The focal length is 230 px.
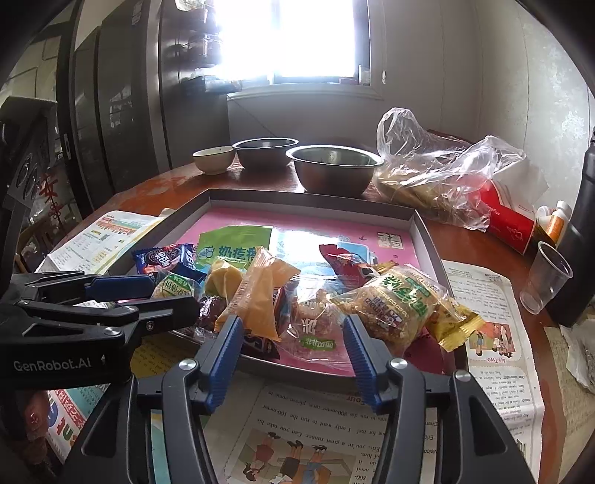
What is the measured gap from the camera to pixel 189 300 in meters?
0.121

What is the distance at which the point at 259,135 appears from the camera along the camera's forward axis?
124.3cm

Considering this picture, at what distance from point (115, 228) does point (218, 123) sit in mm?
1081

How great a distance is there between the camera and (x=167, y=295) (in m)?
0.147

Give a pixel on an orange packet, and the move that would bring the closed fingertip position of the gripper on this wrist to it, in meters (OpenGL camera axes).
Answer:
(260, 294), offset (-0.021, 0.016, -0.005)

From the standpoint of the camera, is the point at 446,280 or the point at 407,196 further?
the point at 407,196

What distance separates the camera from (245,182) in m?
0.456

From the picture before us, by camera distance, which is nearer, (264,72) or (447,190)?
(447,190)

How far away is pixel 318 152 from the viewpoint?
427mm

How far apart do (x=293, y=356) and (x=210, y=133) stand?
51.29 inches

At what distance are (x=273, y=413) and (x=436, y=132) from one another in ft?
4.017

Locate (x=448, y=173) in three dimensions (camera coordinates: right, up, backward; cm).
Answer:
(20.0, 11.3, -23.2)

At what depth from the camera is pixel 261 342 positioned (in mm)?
136

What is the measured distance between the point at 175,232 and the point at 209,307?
0.542ft

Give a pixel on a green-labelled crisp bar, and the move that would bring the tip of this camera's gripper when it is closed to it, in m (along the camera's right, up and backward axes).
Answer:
(398,302), offset (0.055, 0.014, 0.014)

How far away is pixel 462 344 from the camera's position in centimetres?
10.3

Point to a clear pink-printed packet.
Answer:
(316, 328)

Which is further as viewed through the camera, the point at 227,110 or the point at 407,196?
the point at 227,110

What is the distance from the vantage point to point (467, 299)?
19.0cm

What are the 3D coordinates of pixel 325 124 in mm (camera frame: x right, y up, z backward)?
(171, 775, -1128)

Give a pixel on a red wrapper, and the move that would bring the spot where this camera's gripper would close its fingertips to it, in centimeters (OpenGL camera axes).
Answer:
(346, 261), offset (4.0, 3.6, -4.9)
